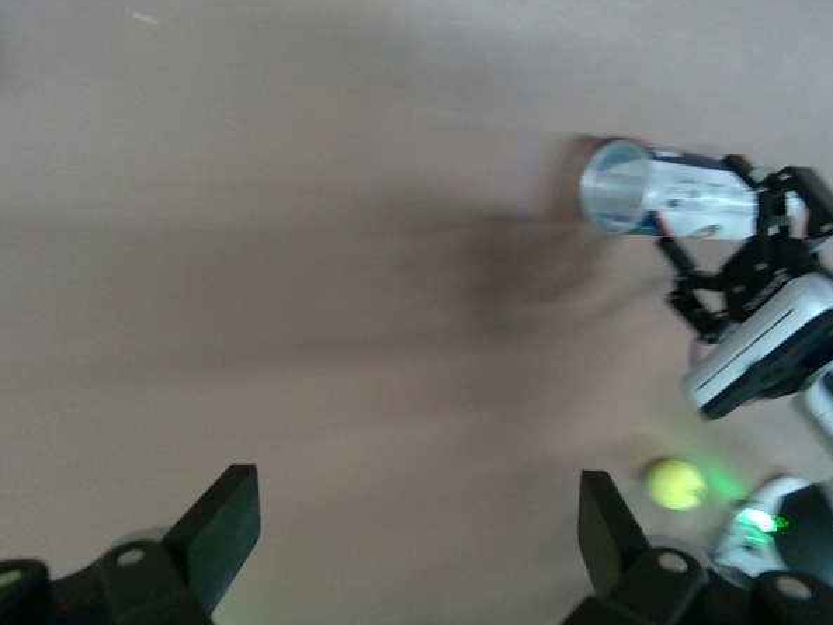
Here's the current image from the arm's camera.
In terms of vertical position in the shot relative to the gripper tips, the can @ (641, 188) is further up.
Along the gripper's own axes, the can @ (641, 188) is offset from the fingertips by 15.7 cm right, 12.1 cm up and 27.6 cm forward.
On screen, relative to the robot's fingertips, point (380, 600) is lower.
